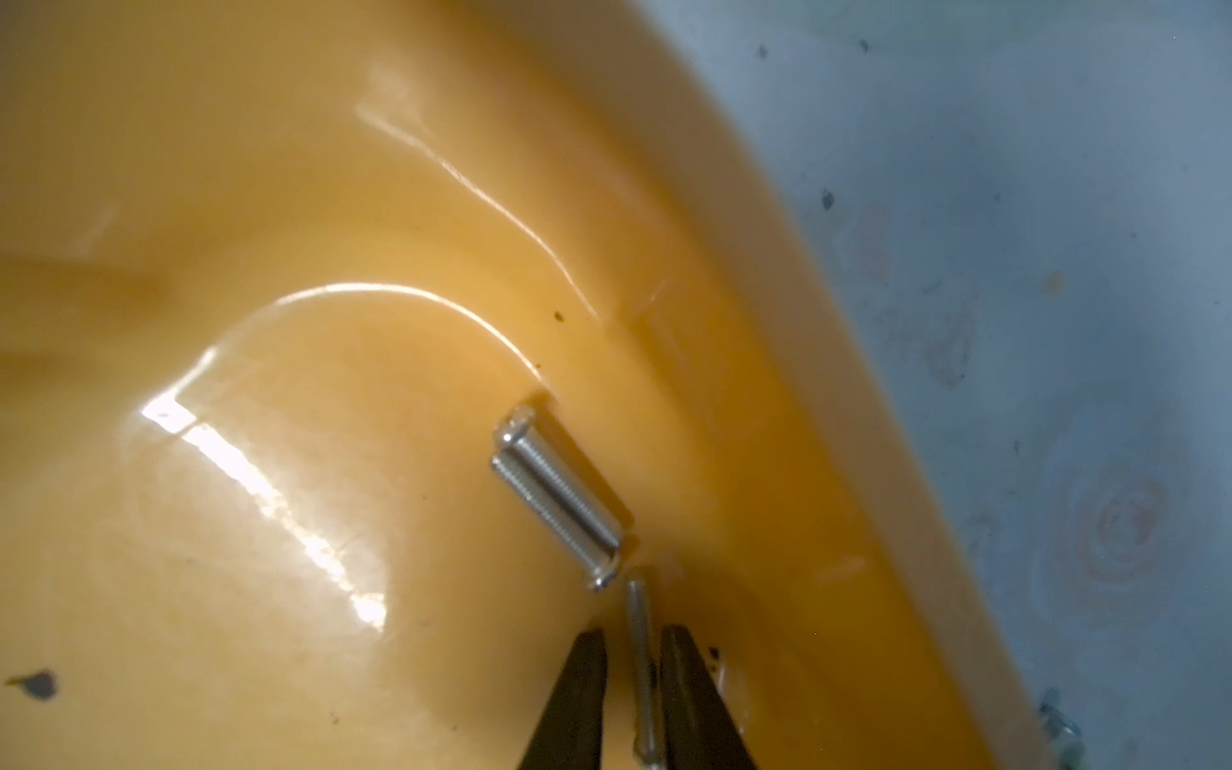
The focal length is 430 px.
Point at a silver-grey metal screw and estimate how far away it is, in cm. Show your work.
Location: (600, 563)
Endpoints: (504, 450), (611, 579)
Size in pixels = √((611 - 504)² + (579 - 450)²) = 168 px
Actual size ≈ 3.4 cm
Distance = focal length × actual size / size in pixels = 430 × 3.4 / 168 = 8.7 cm
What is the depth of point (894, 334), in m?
0.11
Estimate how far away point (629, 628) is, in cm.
9.3
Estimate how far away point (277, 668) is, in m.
0.08
